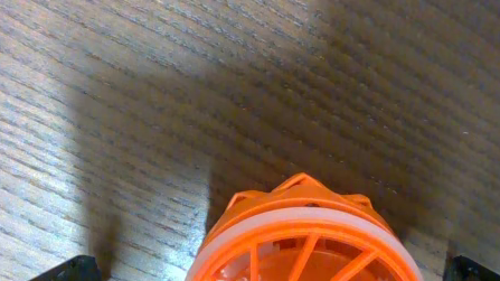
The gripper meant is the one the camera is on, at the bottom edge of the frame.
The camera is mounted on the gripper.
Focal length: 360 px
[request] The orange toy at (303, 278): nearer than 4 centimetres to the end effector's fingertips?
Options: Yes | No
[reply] Yes
